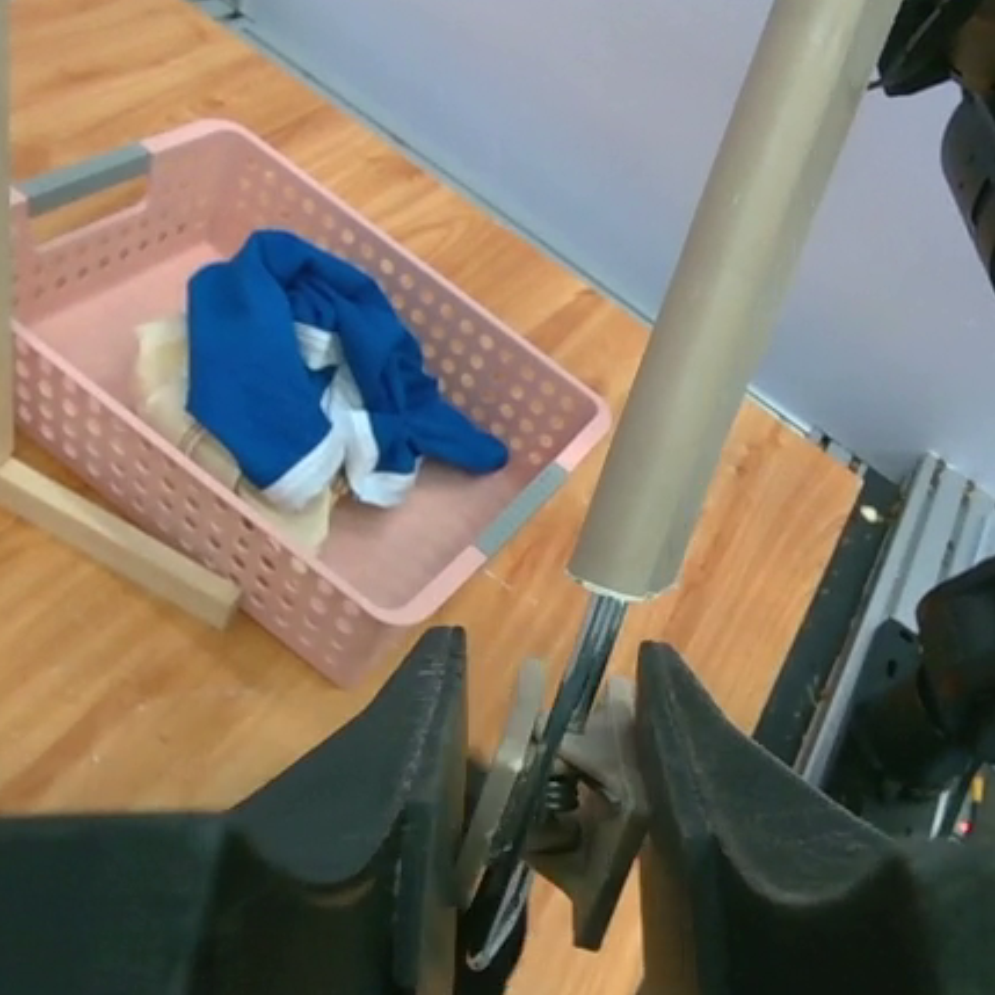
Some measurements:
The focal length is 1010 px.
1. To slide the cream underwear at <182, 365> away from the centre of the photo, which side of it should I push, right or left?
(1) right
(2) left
(1) right
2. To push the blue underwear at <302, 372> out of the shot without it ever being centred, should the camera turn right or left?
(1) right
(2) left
(1) right
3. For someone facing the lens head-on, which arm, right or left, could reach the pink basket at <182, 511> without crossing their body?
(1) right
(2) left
(1) right
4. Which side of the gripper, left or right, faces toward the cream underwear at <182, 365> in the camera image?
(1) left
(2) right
(1) left
